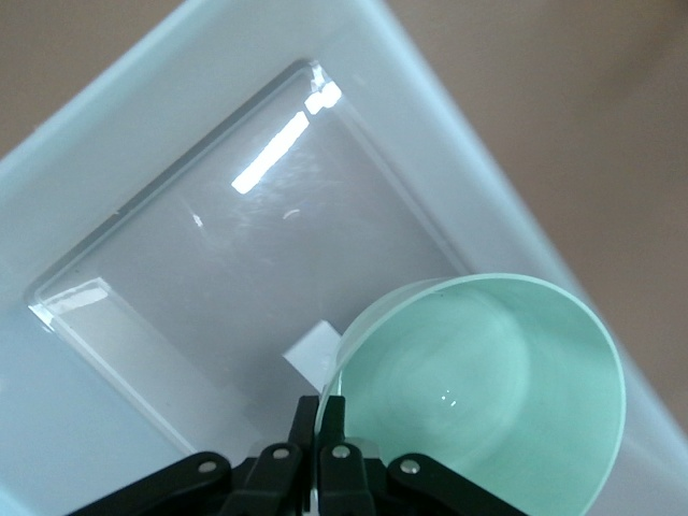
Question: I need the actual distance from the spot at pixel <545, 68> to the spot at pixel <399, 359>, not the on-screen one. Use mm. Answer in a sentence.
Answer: The real-world distance between the spot at pixel <545, 68> and the spot at pixel <399, 359> is approximately 194 mm.

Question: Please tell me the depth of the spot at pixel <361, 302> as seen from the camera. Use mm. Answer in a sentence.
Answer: By my estimate, the spot at pixel <361, 302> is 266 mm from the camera.

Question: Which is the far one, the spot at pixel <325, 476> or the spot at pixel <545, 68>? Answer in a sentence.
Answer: Of the spot at pixel <325, 476> and the spot at pixel <545, 68>, the one farther from the camera is the spot at pixel <545, 68>.

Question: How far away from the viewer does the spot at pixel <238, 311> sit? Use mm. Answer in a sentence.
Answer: The spot at pixel <238, 311> has a depth from the camera of 262 mm.

